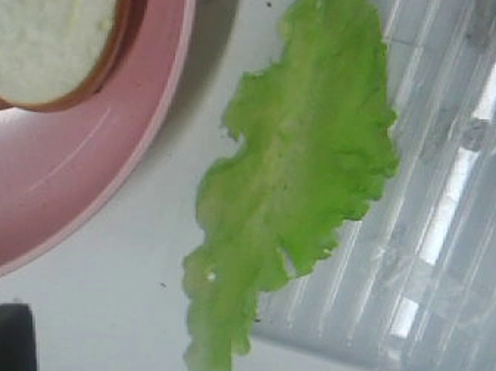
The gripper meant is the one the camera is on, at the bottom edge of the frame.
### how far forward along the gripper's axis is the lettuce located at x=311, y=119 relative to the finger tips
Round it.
About 9 cm.

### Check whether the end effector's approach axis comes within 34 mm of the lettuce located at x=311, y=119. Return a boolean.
True

